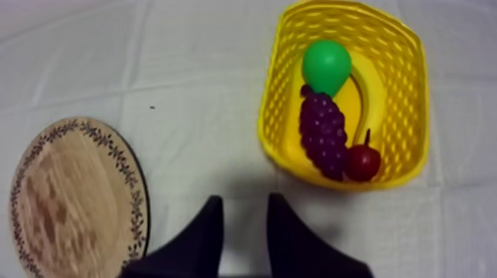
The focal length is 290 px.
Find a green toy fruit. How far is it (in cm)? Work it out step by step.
Position in the image: (327, 63)
Edges: (303, 59), (349, 75)
Apparent span = √((349 - 303)² + (75 - 59)²) = 49 px
Actual span ≈ 6.1 cm
Depth = focal length × actual span / apparent span = 290 × 6.1 / 49 = 36.1 cm
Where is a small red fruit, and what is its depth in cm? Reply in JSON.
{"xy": [363, 163], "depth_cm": 30.2}
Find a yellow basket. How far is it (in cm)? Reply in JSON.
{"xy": [347, 22], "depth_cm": 33.2}
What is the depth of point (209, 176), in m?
0.364
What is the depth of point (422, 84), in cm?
28.1
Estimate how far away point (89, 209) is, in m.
0.360
